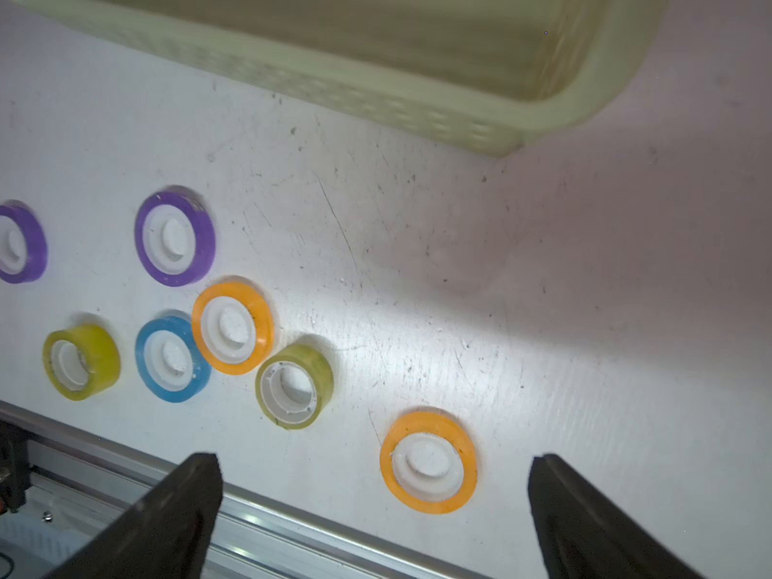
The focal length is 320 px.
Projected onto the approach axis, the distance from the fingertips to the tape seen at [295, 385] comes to 9.8 centimetres.
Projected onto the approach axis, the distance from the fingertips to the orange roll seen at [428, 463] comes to 6.9 centimetres.
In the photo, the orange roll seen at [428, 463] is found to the right of the gripper.
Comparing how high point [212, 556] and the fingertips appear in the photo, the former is lower.
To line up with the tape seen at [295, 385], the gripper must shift left.
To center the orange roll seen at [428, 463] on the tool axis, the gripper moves 2.7 centimetres to the right and 8.8 centimetres down.
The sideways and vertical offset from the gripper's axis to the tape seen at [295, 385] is 5.7 centimetres to the left and 5.7 centimetres down.
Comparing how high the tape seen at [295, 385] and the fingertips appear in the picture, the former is higher.
